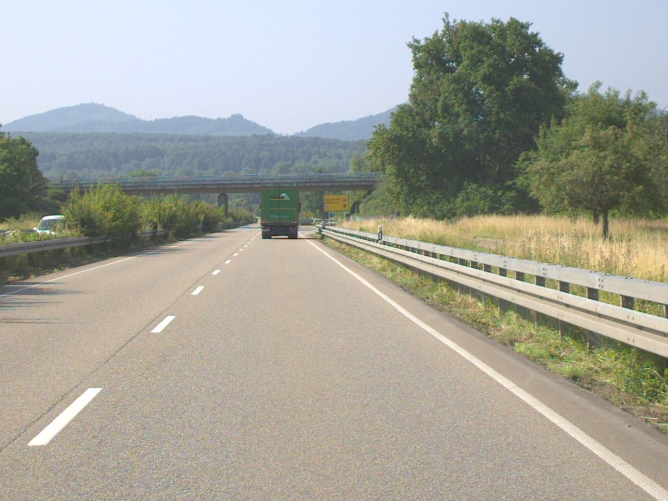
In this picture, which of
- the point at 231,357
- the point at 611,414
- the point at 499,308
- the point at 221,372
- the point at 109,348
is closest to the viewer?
the point at 611,414

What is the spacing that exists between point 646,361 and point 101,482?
22.6 ft

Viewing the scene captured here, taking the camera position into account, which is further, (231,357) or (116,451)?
(231,357)

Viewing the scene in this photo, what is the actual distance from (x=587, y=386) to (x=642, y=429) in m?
3.22

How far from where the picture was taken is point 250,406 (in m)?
14.6

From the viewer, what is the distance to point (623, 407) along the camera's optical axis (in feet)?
48.7

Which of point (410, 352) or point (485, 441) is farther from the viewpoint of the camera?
point (410, 352)

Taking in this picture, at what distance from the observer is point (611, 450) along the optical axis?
12.1 meters

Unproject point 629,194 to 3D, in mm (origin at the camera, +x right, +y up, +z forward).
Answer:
(12358, 2337, 77390)

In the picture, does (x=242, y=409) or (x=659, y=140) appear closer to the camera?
(x=242, y=409)

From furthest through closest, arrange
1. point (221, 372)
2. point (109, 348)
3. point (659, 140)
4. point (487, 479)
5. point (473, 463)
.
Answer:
point (659, 140), point (109, 348), point (221, 372), point (473, 463), point (487, 479)

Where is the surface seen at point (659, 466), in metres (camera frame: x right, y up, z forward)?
(2.01, -1.32, 11.43)

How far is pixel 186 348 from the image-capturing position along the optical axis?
2079 centimetres

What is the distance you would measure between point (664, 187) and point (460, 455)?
225 feet

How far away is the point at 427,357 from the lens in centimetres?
1994

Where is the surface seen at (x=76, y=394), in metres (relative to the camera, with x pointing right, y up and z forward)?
(-2.17, -1.20, 15.43)

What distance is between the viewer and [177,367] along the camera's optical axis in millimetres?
18212

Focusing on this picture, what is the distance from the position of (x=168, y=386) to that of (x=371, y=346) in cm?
542

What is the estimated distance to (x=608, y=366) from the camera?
18.7 meters

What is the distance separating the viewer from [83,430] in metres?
12.9

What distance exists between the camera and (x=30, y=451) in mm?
11714

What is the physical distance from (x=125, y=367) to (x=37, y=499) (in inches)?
334

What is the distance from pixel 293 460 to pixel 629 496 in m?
2.36
